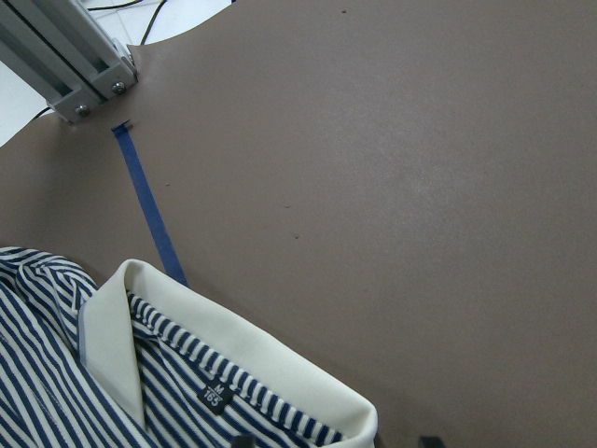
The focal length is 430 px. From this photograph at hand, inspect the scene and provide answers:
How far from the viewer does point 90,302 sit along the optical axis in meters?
0.249

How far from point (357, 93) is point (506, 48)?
94 mm

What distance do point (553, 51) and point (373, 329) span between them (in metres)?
0.195

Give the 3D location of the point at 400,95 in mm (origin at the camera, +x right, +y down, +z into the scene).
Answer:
(63, -79, 270)

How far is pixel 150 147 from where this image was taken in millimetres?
310

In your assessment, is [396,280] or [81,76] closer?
[396,280]

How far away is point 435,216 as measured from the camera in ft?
0.759

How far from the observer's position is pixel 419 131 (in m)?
0.256

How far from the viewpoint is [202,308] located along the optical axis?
0.232 meters

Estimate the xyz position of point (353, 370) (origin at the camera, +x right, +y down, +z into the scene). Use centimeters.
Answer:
(2.6, 7.2, 21.0)

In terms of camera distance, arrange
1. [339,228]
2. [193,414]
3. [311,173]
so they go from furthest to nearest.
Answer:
[311,173]
[339,228]
[193,414]

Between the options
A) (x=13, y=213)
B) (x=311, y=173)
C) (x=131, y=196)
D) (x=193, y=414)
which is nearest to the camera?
(x=193, y=414)

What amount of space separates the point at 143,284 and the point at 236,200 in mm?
74

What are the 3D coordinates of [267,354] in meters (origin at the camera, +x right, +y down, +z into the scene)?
(-0.016, 0.066, 0.215)

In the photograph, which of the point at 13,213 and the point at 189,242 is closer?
the point at 189,242

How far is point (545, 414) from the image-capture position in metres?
0.181

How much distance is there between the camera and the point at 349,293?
0.226 m

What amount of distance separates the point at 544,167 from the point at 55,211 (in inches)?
12.41

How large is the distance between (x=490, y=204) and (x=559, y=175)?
0.124ft

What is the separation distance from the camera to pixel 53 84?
0.306 metres

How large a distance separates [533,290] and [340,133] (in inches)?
5.51

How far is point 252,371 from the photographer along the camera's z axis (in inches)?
8.44

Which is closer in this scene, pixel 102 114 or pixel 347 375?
pixel 347 375
